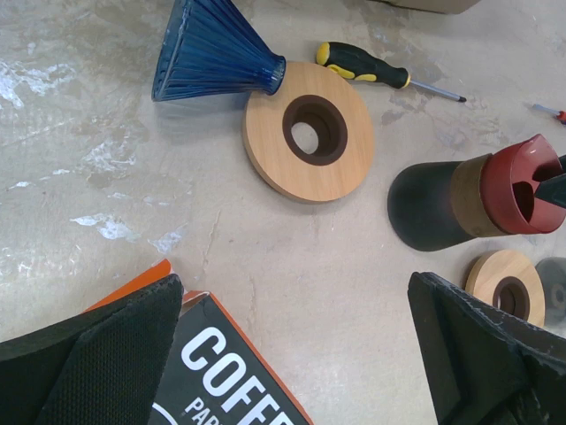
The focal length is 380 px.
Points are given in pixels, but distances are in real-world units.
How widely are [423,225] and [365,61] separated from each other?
0.16 m

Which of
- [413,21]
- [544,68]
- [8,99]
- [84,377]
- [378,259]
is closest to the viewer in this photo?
[84,377]

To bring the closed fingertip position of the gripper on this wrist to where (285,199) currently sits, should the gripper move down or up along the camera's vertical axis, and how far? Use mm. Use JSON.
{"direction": "up", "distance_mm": 37}

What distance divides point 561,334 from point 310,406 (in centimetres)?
36.1

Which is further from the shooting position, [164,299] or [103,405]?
[164,299]

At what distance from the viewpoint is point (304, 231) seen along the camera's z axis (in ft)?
1.09

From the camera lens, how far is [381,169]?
0.37 m

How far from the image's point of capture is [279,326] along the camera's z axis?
12.35 inches

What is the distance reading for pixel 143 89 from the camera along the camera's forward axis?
29.8 cm

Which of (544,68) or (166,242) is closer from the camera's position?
(166,242)

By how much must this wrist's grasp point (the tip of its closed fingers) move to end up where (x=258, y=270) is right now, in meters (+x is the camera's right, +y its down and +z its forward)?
(-0.027, 0.022, 0.165)

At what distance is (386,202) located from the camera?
371 mm

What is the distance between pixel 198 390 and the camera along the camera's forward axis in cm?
23.6

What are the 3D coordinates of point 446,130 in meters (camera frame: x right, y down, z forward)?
(0.186, -0.093, 0.415)

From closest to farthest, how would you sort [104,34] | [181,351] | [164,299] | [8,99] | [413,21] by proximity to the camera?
1. [164,299]
2. [181,351]
3. [8,99]
4. [104,34]
5. [413,21]

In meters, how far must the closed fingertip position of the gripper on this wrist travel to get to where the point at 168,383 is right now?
0.13

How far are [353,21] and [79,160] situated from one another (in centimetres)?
28.5

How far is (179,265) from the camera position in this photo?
291 mm

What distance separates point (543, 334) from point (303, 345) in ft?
0.84

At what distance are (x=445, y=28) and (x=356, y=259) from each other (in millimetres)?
305

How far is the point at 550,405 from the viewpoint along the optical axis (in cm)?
5.8

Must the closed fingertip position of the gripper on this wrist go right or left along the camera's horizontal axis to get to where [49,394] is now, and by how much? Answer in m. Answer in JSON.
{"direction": "left", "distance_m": 0.051}

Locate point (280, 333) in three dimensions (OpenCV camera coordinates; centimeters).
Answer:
(-0.1, 9.9, 31.4)

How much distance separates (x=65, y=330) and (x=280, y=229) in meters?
0.24

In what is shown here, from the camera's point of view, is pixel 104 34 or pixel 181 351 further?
pixel 104 34

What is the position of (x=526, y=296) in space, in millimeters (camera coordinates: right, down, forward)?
(272, 93, 395)

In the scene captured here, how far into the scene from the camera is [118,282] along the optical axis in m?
0.28
